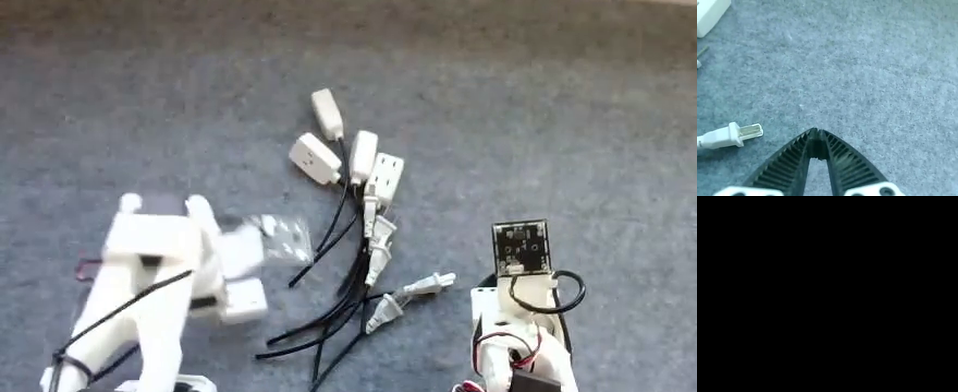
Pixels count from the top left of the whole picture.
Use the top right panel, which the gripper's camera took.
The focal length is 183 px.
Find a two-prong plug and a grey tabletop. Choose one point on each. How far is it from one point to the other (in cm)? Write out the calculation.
Two-prong plug: at (731, 136), depth ≈ 12.1 cm
Grey tabletop: at (880, 61), depth ≈ 19.0 cm
Gap across the image ≈ 13.2 cm
Depth gap = 19.0 - 12.1 = 6.9 cm
Total distance = √(gap across the image² + depth gap²) = √(13.2² + 6.9²) = 14.9 cm
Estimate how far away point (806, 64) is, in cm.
17.0
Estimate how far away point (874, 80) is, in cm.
18.1
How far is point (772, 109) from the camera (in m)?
0.151
